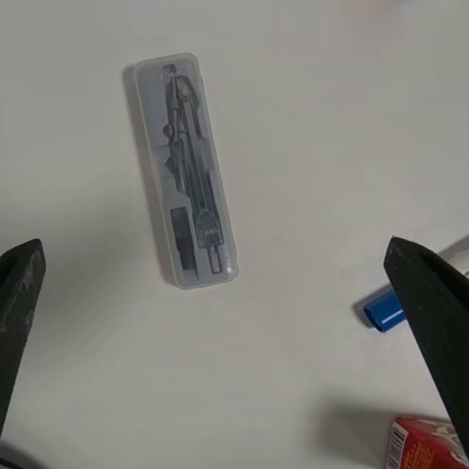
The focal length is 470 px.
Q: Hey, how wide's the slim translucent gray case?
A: 35 mm.
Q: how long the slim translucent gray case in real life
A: 131 mm.
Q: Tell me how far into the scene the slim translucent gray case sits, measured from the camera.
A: 259 mm.
